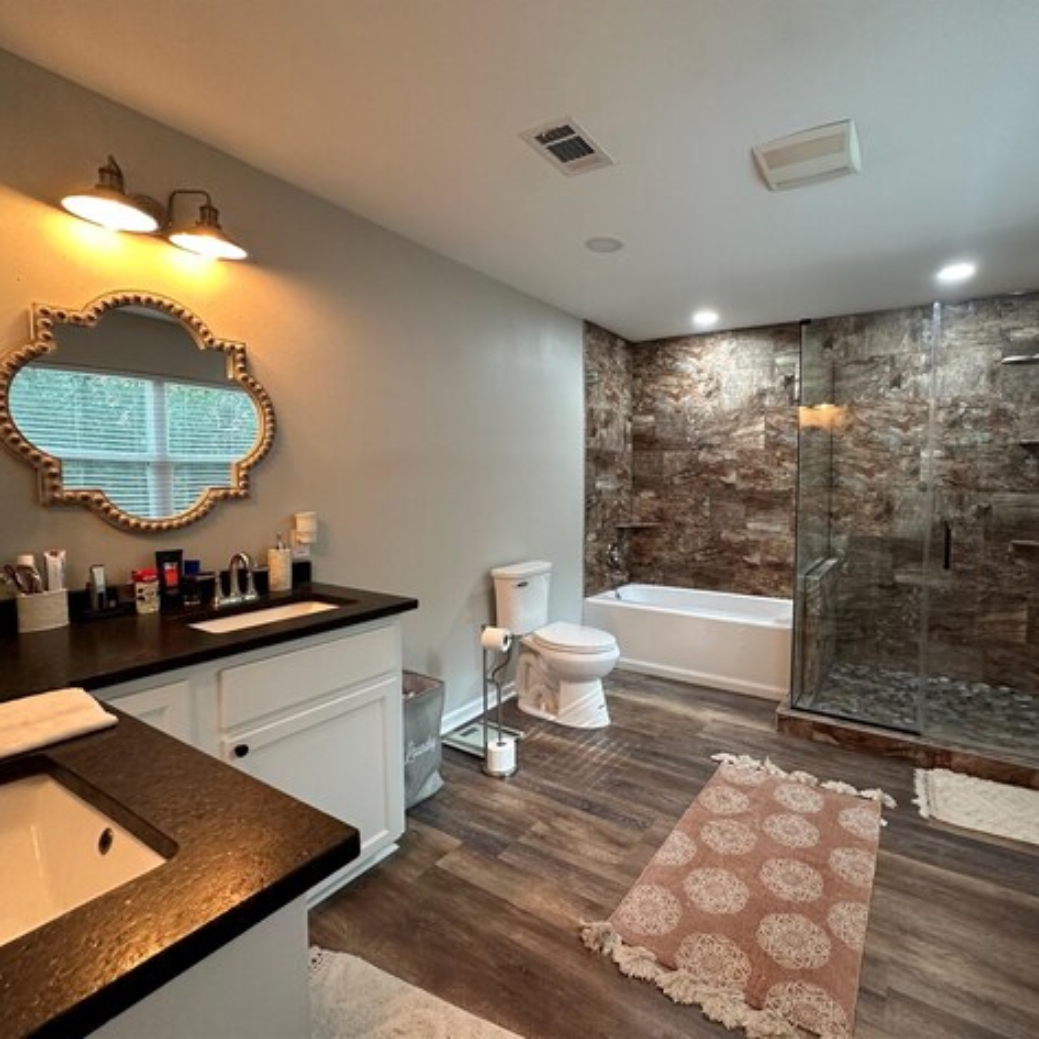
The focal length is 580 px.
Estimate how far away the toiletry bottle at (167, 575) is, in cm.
188.4
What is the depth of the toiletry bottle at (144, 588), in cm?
180.2
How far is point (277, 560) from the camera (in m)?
2.166
